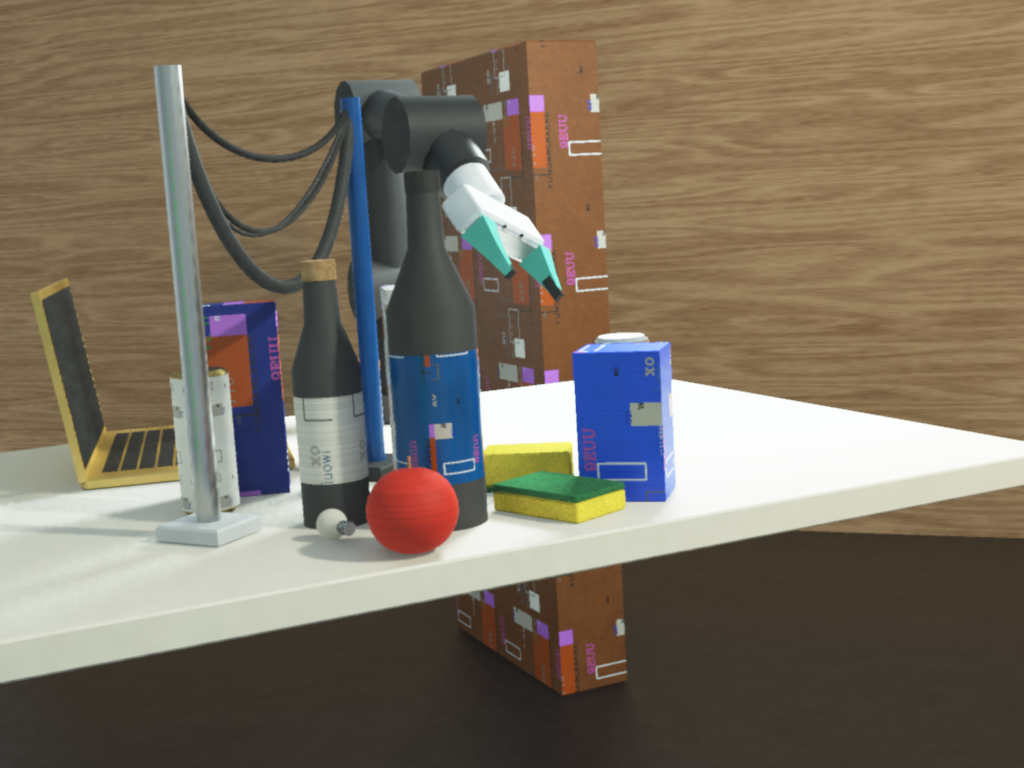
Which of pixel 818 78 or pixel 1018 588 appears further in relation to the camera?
pixel 818 78

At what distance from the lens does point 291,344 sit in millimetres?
5197

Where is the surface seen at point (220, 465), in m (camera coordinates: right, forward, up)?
(-0.268, 1.227, -0.075)

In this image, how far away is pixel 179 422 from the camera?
1221 millimetres

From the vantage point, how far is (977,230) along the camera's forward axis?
4245 millimetres

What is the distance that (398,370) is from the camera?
111.3cm

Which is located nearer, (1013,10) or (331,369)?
(331,369)

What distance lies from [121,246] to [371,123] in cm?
408.3

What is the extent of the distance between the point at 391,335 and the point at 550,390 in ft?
2.66

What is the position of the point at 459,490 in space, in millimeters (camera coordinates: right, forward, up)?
(-44, 1118, -89)

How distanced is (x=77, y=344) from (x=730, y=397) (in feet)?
2.70

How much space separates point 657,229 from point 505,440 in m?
3.18

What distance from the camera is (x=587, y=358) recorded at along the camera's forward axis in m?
1.18

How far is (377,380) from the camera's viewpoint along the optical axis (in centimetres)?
136.2

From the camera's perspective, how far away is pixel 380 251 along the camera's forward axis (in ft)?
5.50

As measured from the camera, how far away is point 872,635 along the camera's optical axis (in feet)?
11.46

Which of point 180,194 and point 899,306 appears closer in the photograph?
point 180,194

